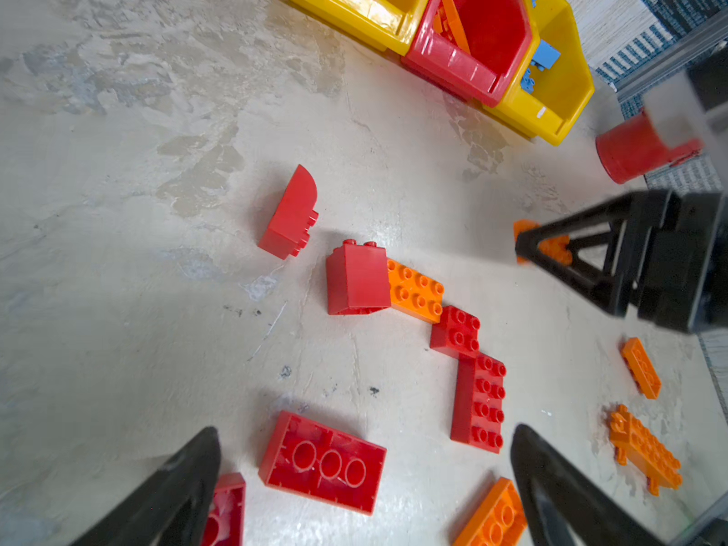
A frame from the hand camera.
### The studded orange brick at pixel 415,290 or the red bin at pixel 456,66, farther from camera? Answer in a sentence.
Between the red bin at pixel 456,66 and the studded orange brick at pixel 415,290, the one that lies farther from the camera is the red bin.

### The spot at 720,234 is how far from the camera? Roughly is fine. Tell me briefly.
The depth of the spot at 720,234 is 0.15 m.

### Quick one: depth of the long red brick at pixel 479,406? Roughly is fine. Answer in a sentence.
The long red brick at pixel 479,406 appears at a camera distance of 0.23 m.

### In this image, is the curved red brick at pixel 290,213 over 0.1 m away from the camera?
Yes

### What's the camera's distance to the spot at 346,259? Roughly is fine. Answer in a sentence.
Looking through the camera, the spot at 346,259 is about 0.19 m away.

### How far from the camera would you say the tipped red block at pixel 356,279 is? Roughly is fine. Answer in a sentence.
The estimated depth of the tipped red block at pixel 356,279 from the camera is 0.19 m.

### What is the depth value of the upside-down red brick at pixel 323,461? Roughly is fine. Answer in a sentence.
The upside-down red brick at pixel 323,461 is at a depth of 0.17 m.

### How far is it from the tipped red block at pixel 356,279 over to the studded orange brick at pixel 415,290? Roughly is fine. Answer in a sentence.
The distance of the tipped red block at pixel 356,279 from the studded orange brick at pixel 415,290 is about 0.07 m.

